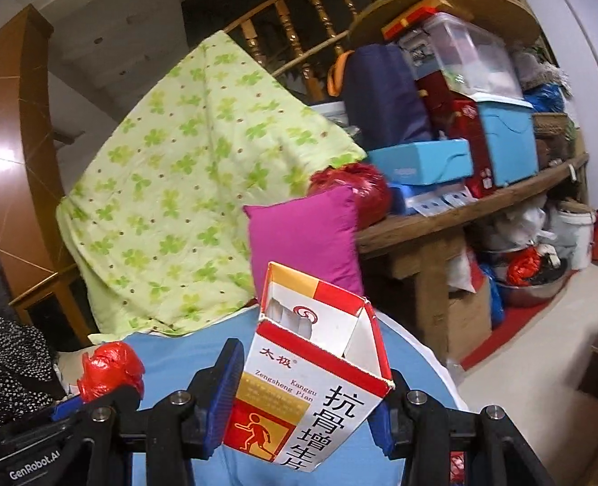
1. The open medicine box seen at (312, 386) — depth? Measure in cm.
8.0cm.
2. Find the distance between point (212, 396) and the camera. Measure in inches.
3.0in.
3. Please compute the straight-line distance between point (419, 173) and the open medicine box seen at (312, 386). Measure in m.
0.682m.
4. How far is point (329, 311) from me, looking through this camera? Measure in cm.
11.8cm.
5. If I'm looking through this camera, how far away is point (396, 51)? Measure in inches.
26.9in.
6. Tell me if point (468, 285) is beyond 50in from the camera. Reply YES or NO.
NO.
